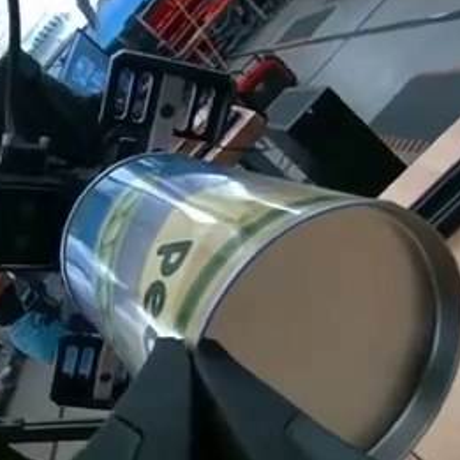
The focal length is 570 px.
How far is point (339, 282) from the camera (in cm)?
12.2
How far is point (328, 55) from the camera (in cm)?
447.6
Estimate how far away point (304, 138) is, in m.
2.117
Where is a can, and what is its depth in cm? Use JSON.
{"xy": [281, 267], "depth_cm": 11.7}
